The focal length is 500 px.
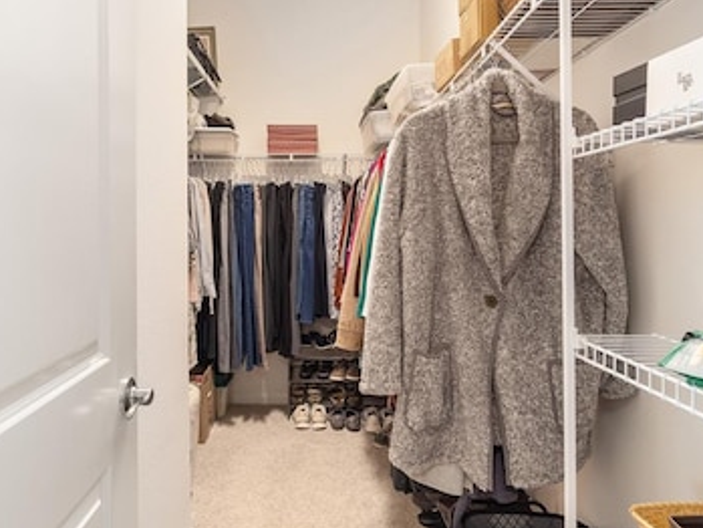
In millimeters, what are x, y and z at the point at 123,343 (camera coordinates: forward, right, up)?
(874, -415, -141)

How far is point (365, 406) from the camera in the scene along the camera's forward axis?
2959mm

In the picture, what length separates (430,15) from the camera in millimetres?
2852

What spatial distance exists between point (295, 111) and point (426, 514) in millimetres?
2346

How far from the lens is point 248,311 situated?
2723 mm

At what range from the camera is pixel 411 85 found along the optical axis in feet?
6.82

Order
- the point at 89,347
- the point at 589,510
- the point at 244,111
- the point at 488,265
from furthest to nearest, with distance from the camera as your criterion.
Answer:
the point at 244,111 → the point at 589,510 → the point at 488,265 → the point at 89,347

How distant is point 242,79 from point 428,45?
46.3 inches

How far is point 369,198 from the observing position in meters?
1.73

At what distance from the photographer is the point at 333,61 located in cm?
311

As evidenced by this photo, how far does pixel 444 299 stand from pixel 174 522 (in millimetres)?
1079

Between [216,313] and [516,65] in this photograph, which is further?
[216,313]

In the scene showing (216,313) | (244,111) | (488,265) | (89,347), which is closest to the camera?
(89,347)

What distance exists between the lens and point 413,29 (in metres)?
3.12

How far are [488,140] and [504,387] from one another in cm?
60

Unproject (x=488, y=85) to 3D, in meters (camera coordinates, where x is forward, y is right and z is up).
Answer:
(1.23, 0.33, 0.45)

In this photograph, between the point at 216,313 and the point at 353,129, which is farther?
the point at 353,129

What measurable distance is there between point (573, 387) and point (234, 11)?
300 centimetres

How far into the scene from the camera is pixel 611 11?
119 cm

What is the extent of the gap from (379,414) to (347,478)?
58 cm

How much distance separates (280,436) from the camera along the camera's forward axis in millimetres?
2711

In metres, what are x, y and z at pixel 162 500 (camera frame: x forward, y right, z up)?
(1.41, -0.55, -0.67)
